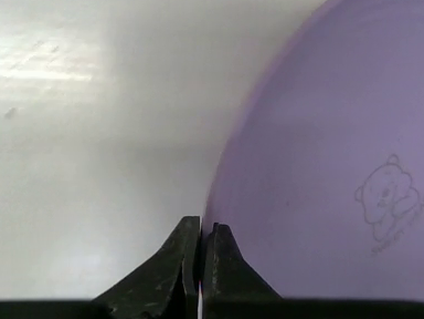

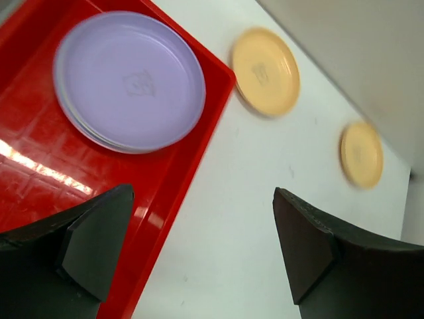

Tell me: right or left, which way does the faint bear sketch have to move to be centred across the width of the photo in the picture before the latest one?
left

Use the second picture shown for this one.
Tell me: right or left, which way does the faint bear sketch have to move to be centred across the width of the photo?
right

